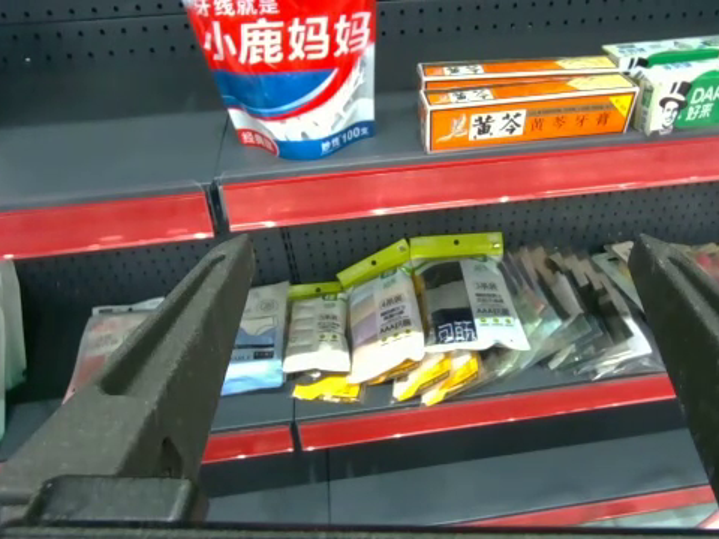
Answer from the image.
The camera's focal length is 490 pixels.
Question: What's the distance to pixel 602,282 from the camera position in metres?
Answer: approx. 0.842 metres

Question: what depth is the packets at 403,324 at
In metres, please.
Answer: approx. 0.724 metres

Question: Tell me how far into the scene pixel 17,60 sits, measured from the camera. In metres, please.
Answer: approx. 0.626 metres

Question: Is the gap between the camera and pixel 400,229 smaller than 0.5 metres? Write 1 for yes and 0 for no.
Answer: 0

